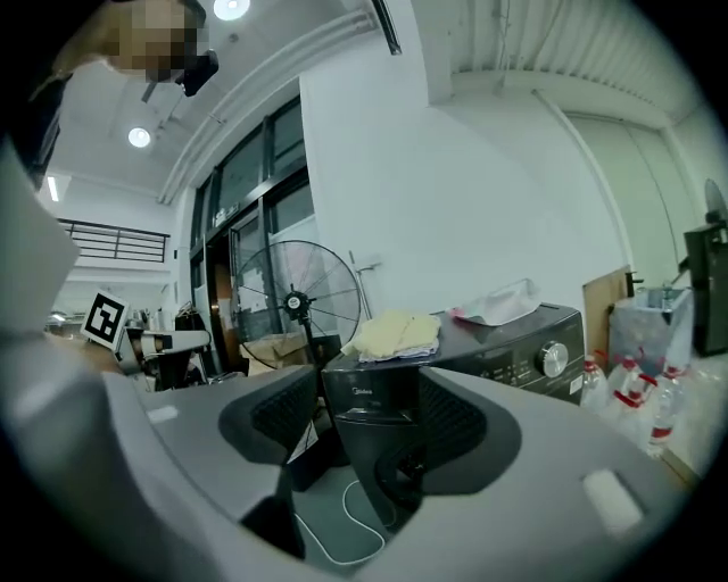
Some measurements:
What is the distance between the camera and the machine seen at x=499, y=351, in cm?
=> That's 24.5 centimeters.
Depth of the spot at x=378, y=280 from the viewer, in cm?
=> Roughly 111.1 centimeters from the viewpoint.
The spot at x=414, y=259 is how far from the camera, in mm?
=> Somewhere near 1032 millimeters.
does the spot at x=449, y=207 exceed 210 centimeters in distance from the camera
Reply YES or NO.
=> NO
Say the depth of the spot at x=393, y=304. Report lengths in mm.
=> The spot at x=393, y=304 sits about 1079 millimeters away.
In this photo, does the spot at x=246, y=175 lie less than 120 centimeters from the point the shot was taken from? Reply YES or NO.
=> NO
